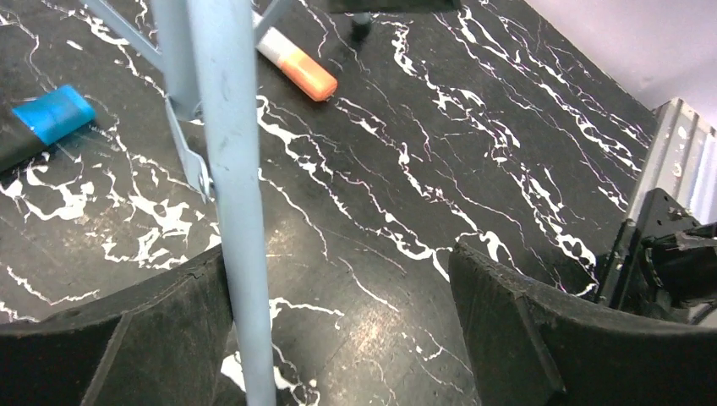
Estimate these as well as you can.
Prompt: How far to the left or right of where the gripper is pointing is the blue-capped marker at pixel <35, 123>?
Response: It's 17.4 centimetres left.

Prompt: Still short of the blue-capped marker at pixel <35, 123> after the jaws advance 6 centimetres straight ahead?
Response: yes

